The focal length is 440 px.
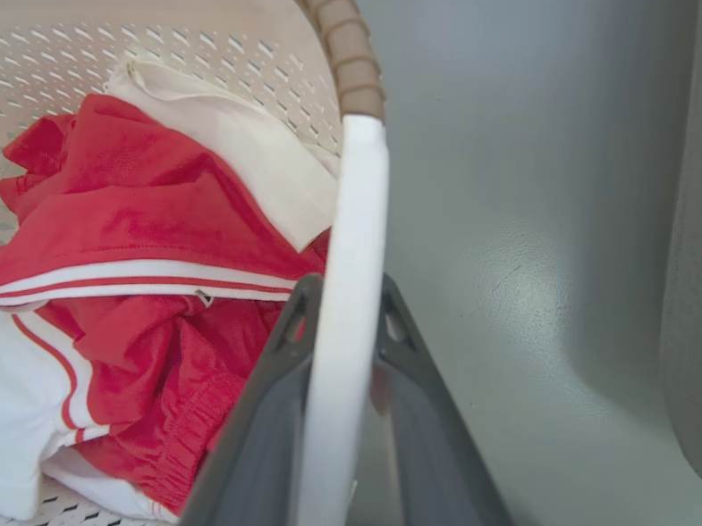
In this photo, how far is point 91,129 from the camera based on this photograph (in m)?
0.184

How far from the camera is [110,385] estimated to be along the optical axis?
0.575 ft

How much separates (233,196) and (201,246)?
0.028 m

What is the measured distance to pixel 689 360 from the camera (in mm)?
206

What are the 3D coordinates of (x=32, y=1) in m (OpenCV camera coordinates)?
(-0.127, -0.105, 0.161)

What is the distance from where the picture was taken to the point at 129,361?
0.171 meters

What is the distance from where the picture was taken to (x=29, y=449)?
0.573 feet

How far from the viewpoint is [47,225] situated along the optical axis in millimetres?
177

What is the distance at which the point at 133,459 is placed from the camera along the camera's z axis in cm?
17.9

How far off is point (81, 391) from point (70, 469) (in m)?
0.038

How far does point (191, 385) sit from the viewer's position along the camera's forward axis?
17.4 centimetres

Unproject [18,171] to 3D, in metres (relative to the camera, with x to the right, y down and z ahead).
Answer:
(-0.191, -0.052, 0.237)

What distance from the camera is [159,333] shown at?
0.174 m

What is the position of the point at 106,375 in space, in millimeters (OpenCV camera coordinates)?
(-101, 47, 177)
